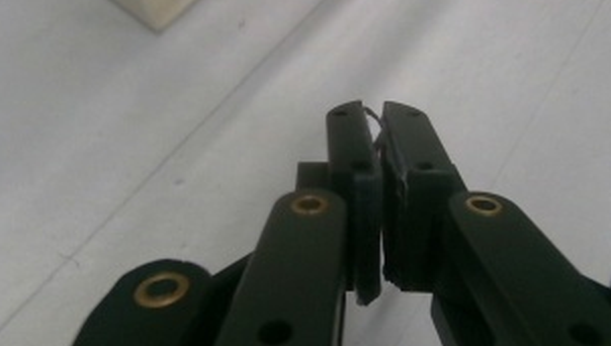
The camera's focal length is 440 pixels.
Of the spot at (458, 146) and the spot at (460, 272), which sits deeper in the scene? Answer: spot at (458, 146)
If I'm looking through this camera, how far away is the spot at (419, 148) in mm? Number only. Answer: 94
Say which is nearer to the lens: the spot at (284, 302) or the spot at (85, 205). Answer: spot at (284, 302)
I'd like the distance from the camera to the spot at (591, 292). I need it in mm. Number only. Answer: 57
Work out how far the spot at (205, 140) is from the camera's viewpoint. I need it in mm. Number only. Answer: 148
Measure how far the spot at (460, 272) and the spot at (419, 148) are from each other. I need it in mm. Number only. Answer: 30
